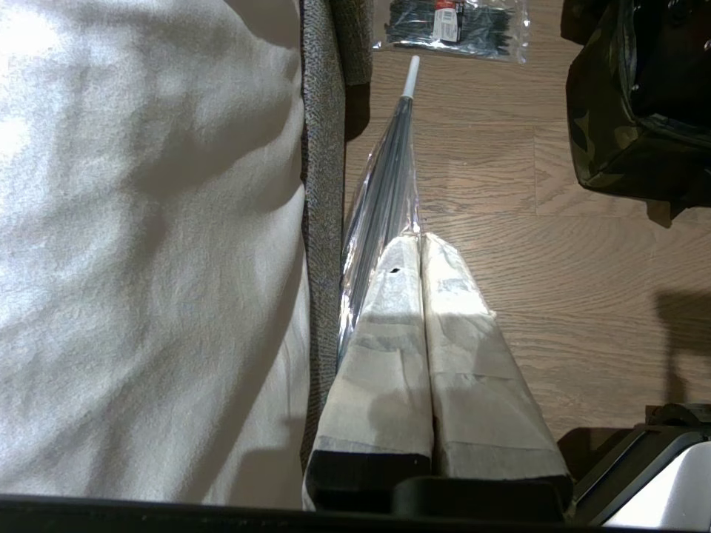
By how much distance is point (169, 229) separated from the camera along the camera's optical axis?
0.16 metres

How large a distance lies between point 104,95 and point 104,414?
84mm

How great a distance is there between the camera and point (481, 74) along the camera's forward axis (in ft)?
2.31

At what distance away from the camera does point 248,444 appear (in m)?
0.20

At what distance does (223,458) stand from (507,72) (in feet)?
2.27

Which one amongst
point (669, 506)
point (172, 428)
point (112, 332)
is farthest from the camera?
point (669, 506)

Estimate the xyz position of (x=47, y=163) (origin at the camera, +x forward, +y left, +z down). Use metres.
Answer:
(0.115, 0.073, -0.024)

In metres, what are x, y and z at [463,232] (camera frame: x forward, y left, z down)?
(0.668, -0.152, -0.047)

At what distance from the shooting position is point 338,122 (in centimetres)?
48.7

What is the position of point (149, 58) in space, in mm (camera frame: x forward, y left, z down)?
(146, 62, -62)

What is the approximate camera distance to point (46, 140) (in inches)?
4.53

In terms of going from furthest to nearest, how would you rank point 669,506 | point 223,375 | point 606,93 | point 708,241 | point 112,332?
1. point 708,241
2. point 606,93
3. point 669,506
4. point 223,375
5. point 112,332

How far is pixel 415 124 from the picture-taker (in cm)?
70.2

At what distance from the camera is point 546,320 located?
636 millimetres

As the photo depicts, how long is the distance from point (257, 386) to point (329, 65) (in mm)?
318

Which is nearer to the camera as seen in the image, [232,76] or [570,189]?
[232,76]

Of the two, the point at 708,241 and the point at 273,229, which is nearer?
the point at 273,229

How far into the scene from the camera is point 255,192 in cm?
23.0

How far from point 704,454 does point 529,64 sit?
563mm

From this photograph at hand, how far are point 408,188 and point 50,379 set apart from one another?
58.9 centimetres

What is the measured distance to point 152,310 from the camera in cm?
14.6

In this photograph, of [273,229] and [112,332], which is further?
[273,229]

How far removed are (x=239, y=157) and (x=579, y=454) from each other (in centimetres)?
60.3
